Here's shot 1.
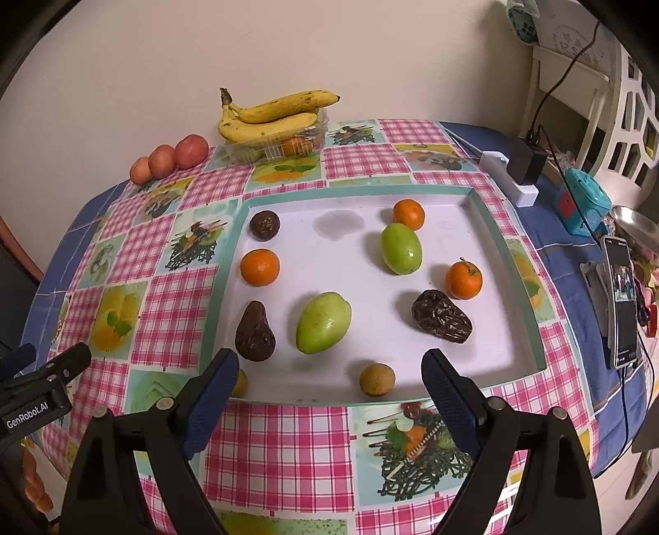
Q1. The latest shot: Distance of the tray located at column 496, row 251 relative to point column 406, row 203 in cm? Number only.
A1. 11.5

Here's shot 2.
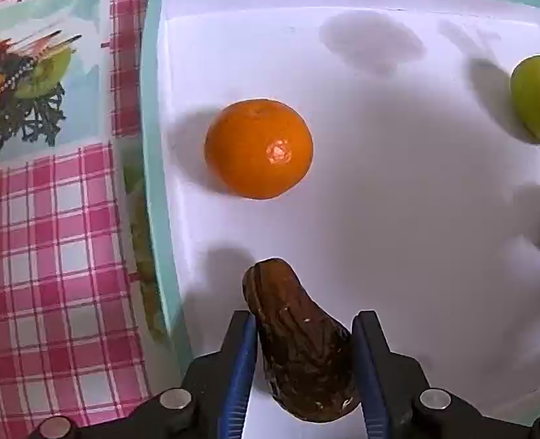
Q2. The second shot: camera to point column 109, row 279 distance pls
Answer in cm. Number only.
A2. 14.7

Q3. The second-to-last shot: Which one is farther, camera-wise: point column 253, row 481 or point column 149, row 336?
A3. point column 149, row 336

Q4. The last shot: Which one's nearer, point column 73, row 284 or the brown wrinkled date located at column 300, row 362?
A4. brown wrinkled date located at column 300, row 362

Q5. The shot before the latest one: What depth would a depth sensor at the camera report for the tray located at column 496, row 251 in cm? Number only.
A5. 23.2

